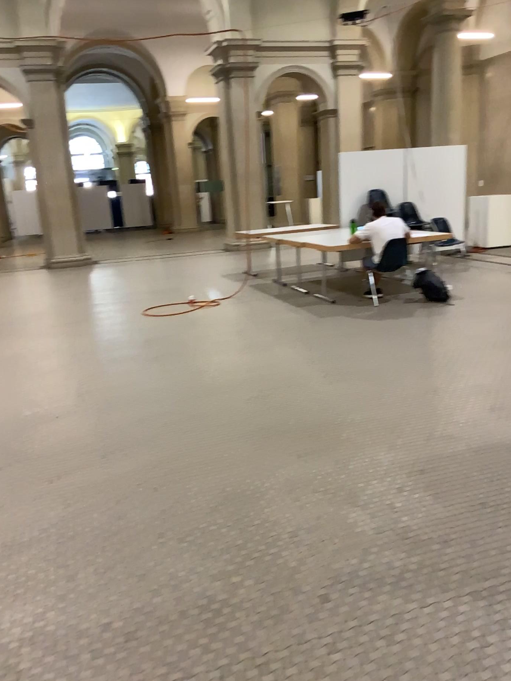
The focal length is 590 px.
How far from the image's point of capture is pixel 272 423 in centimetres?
388

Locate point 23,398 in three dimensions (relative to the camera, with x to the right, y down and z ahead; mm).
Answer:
(-1811, 454, 4640)

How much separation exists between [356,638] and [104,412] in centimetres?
269

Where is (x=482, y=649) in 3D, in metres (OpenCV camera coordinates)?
(0.73, 1.00, 1.94)

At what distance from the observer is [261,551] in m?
2.53

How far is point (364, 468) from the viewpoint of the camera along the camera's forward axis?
321cm

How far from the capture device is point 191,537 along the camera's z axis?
8.77 feet

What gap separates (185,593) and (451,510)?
49.9 inches

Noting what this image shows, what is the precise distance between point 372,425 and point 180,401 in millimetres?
1443

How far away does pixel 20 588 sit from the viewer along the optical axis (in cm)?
241

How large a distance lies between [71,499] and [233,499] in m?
0.86

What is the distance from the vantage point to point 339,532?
8.65 ft

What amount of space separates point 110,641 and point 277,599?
616mm

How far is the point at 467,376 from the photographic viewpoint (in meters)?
4.45

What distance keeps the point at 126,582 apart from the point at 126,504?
64 centimetres

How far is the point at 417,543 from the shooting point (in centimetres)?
252

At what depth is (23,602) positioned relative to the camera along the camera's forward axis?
91.7 inches

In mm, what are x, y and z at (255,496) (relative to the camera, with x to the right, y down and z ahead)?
(0, 783, 2991)
